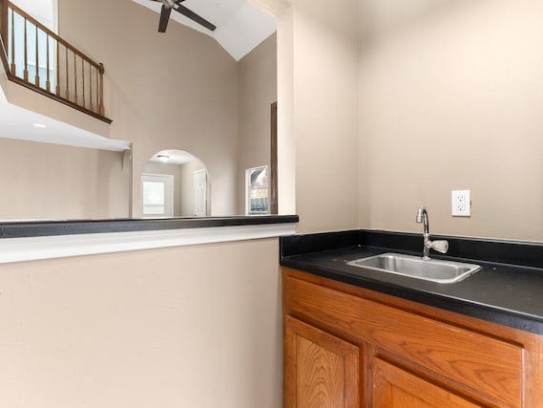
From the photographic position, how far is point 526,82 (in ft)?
3.32

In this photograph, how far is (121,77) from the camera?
4190mm

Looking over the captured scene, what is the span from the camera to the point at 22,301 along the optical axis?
74 cm

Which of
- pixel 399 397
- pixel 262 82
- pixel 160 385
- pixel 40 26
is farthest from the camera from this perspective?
pixel 262 82

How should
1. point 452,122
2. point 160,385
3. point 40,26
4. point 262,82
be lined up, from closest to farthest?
1. point 160,385
2. point 452,122
3. point 40,26
4. point 262,82

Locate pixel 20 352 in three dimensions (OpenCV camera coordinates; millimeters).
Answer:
(-626, 370, 743)

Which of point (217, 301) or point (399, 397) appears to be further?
point (217, 301)

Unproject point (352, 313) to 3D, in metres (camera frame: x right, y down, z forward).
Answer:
(0.27, 0.37, 0.95)

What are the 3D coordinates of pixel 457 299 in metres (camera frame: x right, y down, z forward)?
(0.46, 0.23, 0.69)

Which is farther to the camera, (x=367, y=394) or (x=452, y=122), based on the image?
(x=452, y=122)

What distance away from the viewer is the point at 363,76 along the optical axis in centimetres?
157

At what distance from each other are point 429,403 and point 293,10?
5.08 ft

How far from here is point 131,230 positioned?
885 mm

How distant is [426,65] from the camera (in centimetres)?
131

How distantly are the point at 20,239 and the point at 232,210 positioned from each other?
14.2ft

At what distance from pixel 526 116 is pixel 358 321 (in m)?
0.96

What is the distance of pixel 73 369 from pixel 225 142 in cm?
444

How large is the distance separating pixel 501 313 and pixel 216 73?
5.23 m

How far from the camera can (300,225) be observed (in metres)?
1.34

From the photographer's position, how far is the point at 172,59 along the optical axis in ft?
15.1

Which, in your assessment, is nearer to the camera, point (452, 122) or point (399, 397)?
point (399, 397)

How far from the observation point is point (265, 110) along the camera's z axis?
4.39 metres

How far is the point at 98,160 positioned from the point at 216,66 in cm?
244
